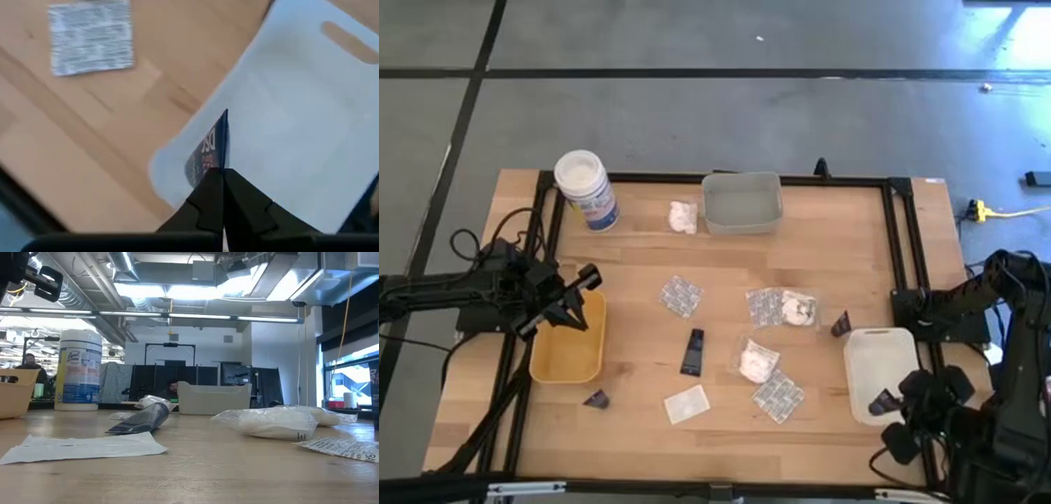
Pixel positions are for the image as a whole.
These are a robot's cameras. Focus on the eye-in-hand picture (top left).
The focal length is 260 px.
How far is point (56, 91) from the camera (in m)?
0.28
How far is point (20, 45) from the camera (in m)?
0.29
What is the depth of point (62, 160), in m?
0.28
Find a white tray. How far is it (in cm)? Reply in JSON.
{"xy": [328, 114], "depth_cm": 26.9}
